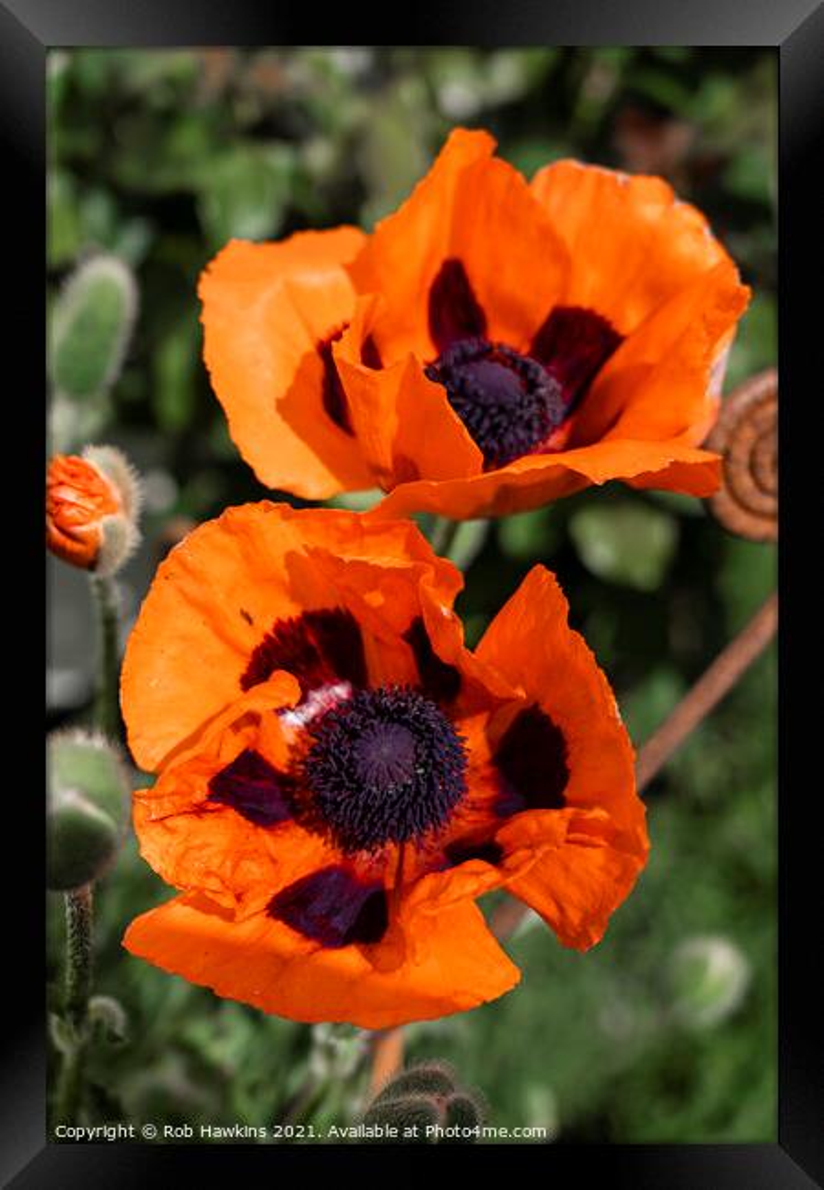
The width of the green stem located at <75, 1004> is 5 mm.
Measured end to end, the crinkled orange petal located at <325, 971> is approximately 82 mm.
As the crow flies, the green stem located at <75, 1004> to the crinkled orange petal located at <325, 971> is 84 mm.
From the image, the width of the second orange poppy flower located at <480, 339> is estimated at 124 mm.
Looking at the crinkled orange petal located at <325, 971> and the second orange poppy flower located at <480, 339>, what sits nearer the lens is the crinkled orange petal.
